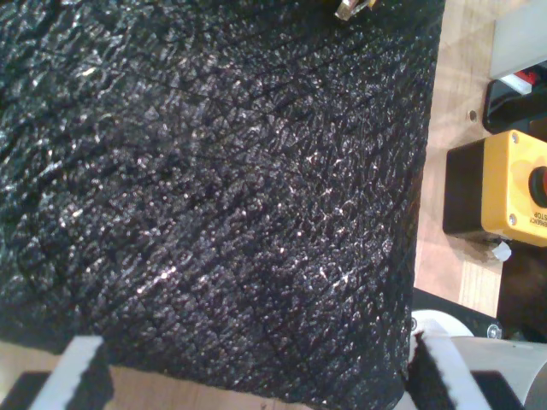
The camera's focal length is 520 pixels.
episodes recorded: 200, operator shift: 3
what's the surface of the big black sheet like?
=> it's shiny and crinkled, with lots of small bumps and creases catching the light.
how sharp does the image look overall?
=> it's a bit soft and grainy, with the gripper fingers at the bottom looking blurry.
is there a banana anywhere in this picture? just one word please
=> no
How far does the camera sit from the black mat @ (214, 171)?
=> 0.213 m
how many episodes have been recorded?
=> 200 episodes have been recorded.
